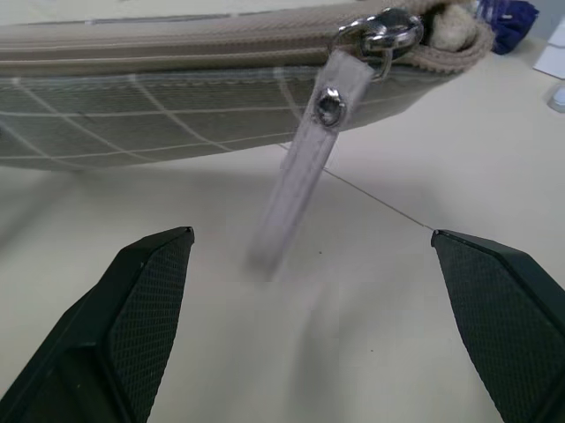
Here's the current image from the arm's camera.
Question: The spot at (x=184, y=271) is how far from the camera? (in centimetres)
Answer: 9.5 centimetres.

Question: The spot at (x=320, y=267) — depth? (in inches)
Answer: 7.3 inches.

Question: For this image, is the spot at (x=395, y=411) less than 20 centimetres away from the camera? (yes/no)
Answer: Yes

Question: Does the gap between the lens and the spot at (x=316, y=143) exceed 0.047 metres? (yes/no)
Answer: Yes

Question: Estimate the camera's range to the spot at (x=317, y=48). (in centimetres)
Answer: I'd estimate 7.7 centimetres.

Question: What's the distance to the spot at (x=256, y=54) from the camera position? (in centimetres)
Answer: I'd estimate 7.9 centimetres.

